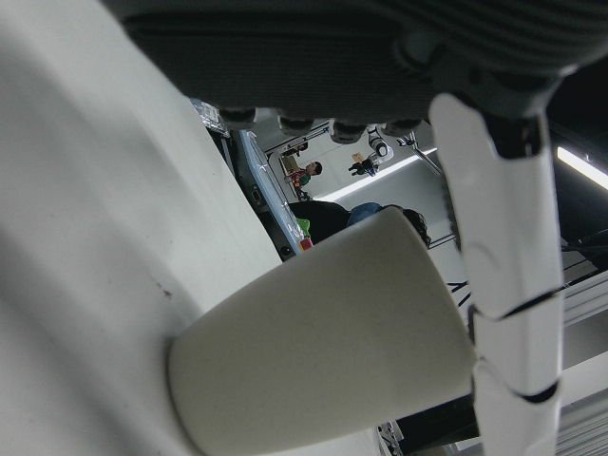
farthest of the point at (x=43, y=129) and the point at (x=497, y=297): The point at (x=43, y=129)
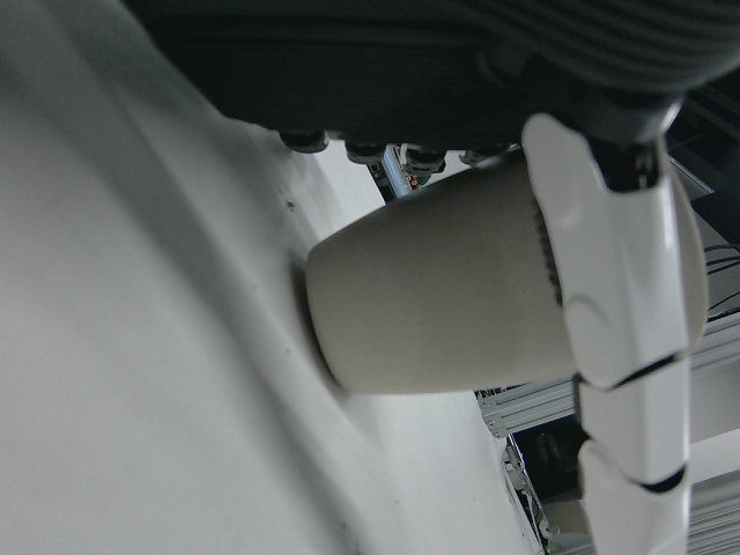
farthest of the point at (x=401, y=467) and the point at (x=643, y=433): The point at (x=401, y=467)
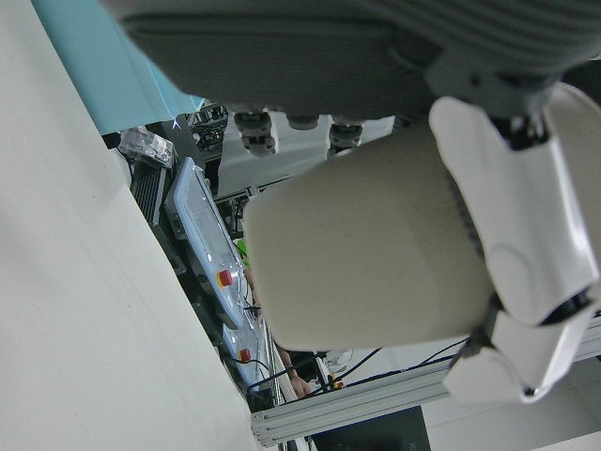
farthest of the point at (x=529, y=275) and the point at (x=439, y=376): The point at (x=439, y=376)
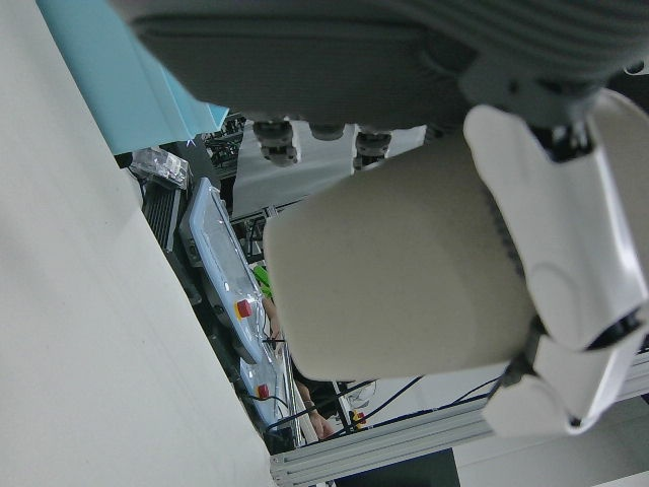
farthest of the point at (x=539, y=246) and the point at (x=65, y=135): The point at (x=65, y=135)
